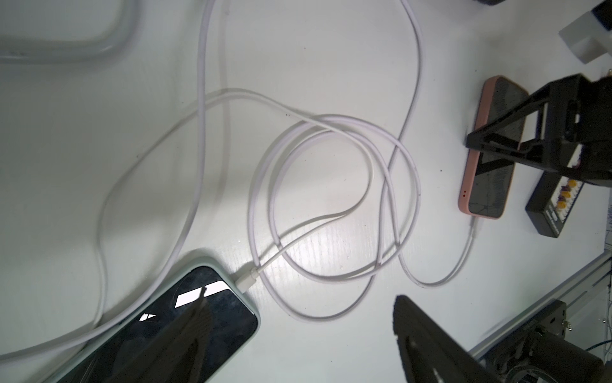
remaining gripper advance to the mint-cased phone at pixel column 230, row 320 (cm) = 4
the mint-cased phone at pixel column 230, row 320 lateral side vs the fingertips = left
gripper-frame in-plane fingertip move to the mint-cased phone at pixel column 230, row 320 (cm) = left: 5 / down: 7
